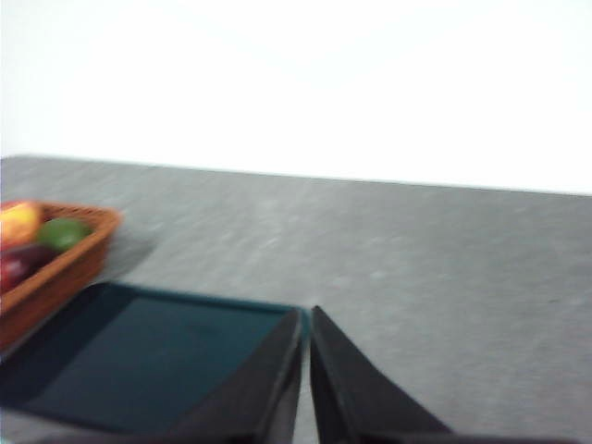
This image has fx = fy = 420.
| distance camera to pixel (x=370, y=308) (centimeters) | 43.9 |
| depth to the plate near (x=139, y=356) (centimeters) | 38.9 |
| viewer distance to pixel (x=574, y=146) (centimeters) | 61.6 |
